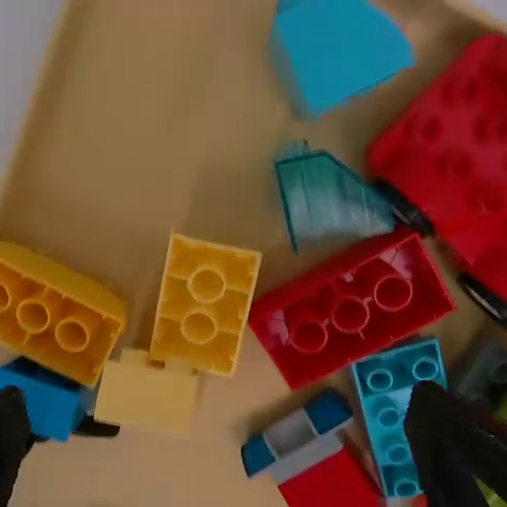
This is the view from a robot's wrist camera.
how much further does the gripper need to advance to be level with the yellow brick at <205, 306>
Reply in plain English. 61 millimetres from the fingertips.
